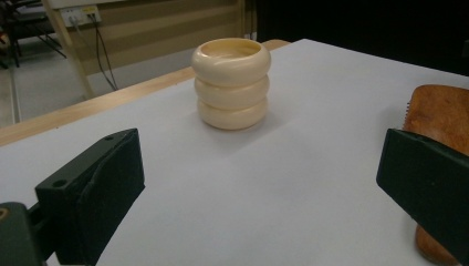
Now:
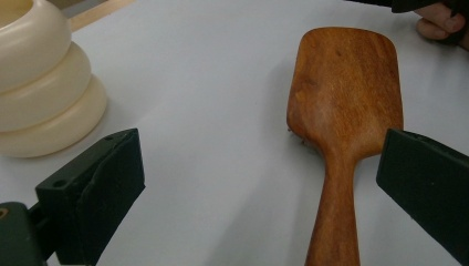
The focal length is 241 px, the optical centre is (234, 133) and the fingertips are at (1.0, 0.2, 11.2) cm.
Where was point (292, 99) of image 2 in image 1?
[408, 124]
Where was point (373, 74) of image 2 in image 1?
out of view
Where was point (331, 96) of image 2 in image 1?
[441, 126]
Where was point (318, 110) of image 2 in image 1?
[430, 132]
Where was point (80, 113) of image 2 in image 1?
[252, 112]
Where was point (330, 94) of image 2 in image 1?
[440, 124]
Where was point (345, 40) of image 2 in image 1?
[453, 94]
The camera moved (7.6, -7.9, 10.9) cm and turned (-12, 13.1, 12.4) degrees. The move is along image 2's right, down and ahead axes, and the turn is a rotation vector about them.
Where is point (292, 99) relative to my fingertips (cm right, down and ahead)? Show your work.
Match in image 1: (408, 124)
Lens distortion: small
Without the rotation = (408, 124) rotated by (12, -13.1, -12.4) degrees = (330, 48)
Parallax in y = 48 - 99 = -51 px
Pixels from centre = 48 - 133 = -85 px
Depth = (focal length * move down - pixels from centre * move ahead) / parallax = (241 * (-7.9) - (-85) * 10.9) / (-51) = (-1903.9 - (-926.5)) / (-51) = -977.4 / (-51) = 19.2 cm
Right of the camera = (x - centre x) * depth / focal length = (292 - 234) * 19.2 / 241 = 4.6 cm
Down from the camera = (y - centre y) * depth / focal length = (99 - 133) * 19.2 / 241 = -2.7 cm
From the fingertips = (right, down, depth) - fingertips = (4.6, -2.7, 19.2) - (1.0, 0.2, 11.2) = (3.6, -2.9, 8.0) cm
Would the fingertips close on that exact spot? no
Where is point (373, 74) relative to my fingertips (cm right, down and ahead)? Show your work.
Match in image 1: out of view, so can't triangulate
Depth ~ 18.7 cm
Right of the camera = (x - centre x) * depth / focal length = (373 - 234) * 18.7 / 241 = 10.8 cm
Down from the camera = (y - centre y) * depth / focal length = (74 - 133) * 18.7 / 241 = -4.6 cm
From the fingertips = (right, down, depth) - fingertips = (10.8, -4.6, 18.7) - (1.0, 0.2, 11.2) = (9.8, -4.8, 7.5) cm
Would the fingertips close on that exact spot? no
